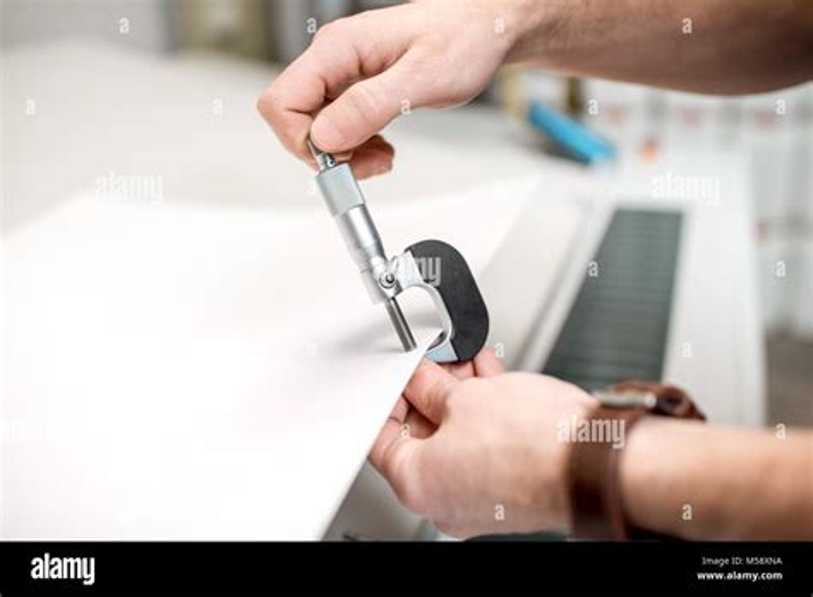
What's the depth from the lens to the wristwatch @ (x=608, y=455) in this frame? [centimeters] about 62.4 centimeters
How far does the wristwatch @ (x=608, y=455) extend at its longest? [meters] about 0.070 meters
